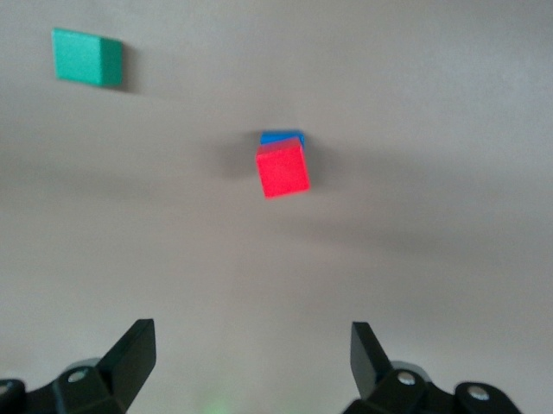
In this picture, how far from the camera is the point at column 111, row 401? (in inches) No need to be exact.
approximately 4 inches

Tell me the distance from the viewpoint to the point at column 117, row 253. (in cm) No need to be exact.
approximately 49 centimeters

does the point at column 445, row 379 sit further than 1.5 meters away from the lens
no

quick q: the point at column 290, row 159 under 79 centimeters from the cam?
yes

